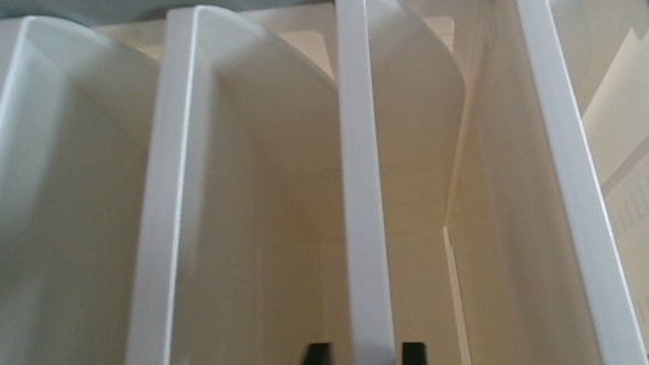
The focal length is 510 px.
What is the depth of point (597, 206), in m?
0.15
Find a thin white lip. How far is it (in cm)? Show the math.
Location: (367, 253)
Endpoints: (345, 241), (384, 238)
Size in pixels = √((384 - 345)² + (241 - 238)²) = 39 px
Physical size ≈ 1.2 cm
Depth = focal length × physical size / size in pixels = 510 × 1.2 / 39 = 15.7 cm
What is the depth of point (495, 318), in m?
0.27
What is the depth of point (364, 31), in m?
0.19
